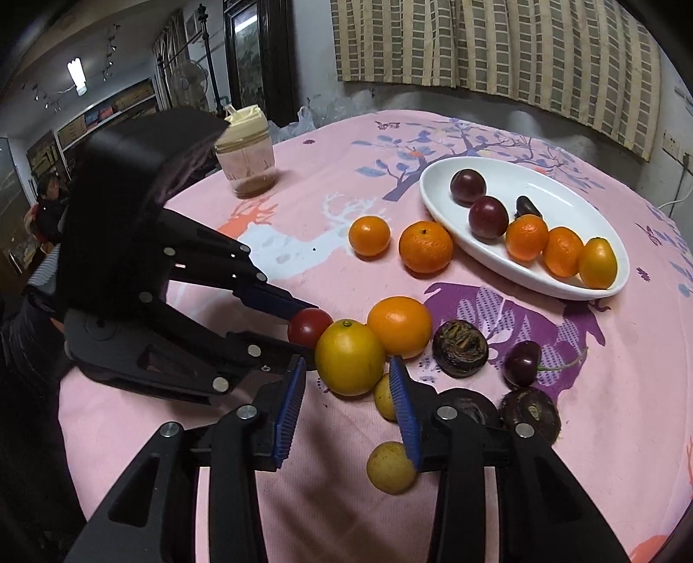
Operator: For this image, determine the depth of the surface at x=415, y=146. Answer in a sentence.
Robot: The image puts the surface at x=415, y=146 at a depth of 42.0 centimeters.
Operator: Depth check: which is nearer the camera, the lidded plastic jar at x=245, y=158 or the surface at x=416, y=139? Answer in a sentence.
Robot: Of the surface at x=416, y=139 and the lidded plastic jar at x=245, y=158, the one nearer the lens is the lidded plastic jar at x=245, y=158.
Operator: Judging from the image, how far is the surface at x=283, y=332 from the yellow-orange citrus at x=348, y=356? Answer in a sentence.
Robot: The segment joining the surface at x=283, y=332 and the yellow-orange citrus at x=348, y=356 has a length of 7.7 centimeters.
Operator: How far away from the viewer does the cherry at x=521, y=363 sit? Answer in a sentence.
Robot: The scene depth at the cherry at x=521, y=363 is 12.9 centimeters.
Operator: Please report the distance between the lens and the surface at x=172, y=124. Answer in a sentence.
Robot: The distance between the lens and the surface at x=172, y=124 is 5.6 centimeters.
Operator: Am I right that the surface at x=305, y=498 is closer to the camera than the surface at x=283, y=332, or not? Answer yes or no.
Robot: Yes
Operator: How far away from the viewer does the yellow-orange citrus at x=348, y=356 sit? Answer in a sentence.
Robot: The yellow-orange citrus at x=348, y=356 lies at roughly 12.3 centimeters from the camera.
Operator: Give the 3D distance separating the surface at x=242, y=342 and the cherry at x=521, y=363. Answer in a sentence.
Robot: The vector from the surface at x=242, y=342 to the cherry at x=521, y=363 has a length of 15.6 centimeters.
